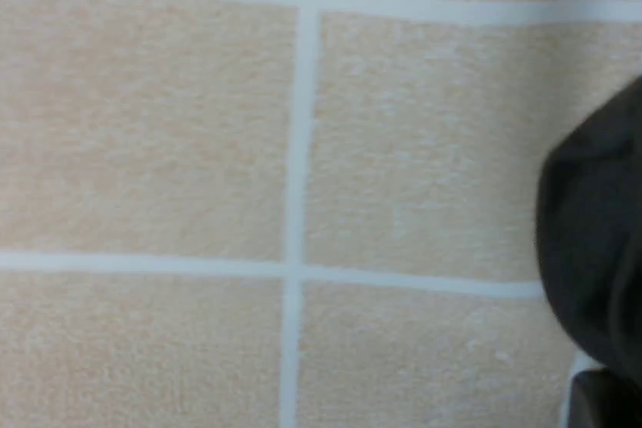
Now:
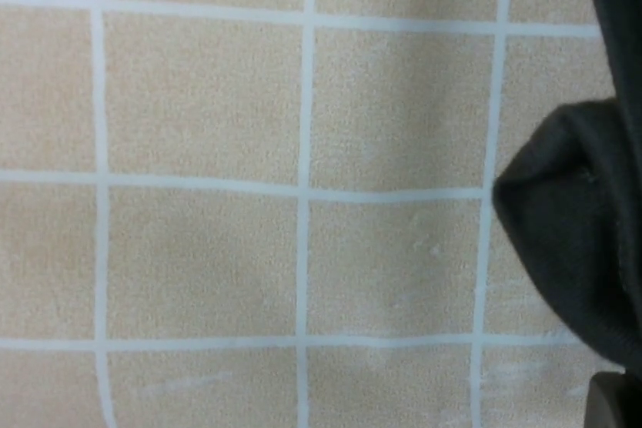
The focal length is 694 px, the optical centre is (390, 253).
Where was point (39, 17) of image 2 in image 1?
out of view
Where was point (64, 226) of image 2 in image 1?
out of view
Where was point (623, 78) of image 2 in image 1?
moved
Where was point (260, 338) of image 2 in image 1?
out of view
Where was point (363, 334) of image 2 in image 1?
out of view
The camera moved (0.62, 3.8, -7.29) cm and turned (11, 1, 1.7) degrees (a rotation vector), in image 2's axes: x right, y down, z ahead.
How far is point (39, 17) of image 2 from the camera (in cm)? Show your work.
In image 1: out of view, so can't triangulate
Depth ≈ 15.7 cm
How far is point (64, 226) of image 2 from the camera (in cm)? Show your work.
In image 1: out of view, so can't triangulate
Depth ≈ 17.0 cm
